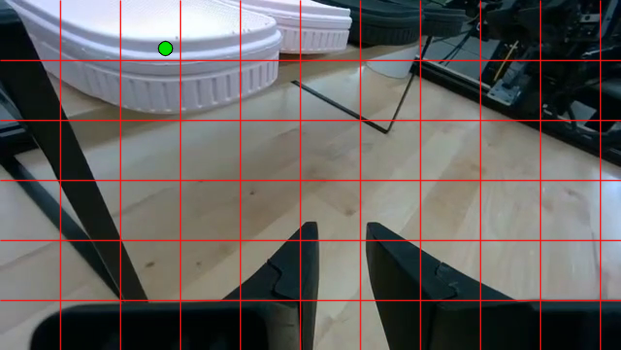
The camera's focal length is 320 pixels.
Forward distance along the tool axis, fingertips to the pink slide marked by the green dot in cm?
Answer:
0.7
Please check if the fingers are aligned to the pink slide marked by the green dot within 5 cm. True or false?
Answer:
False
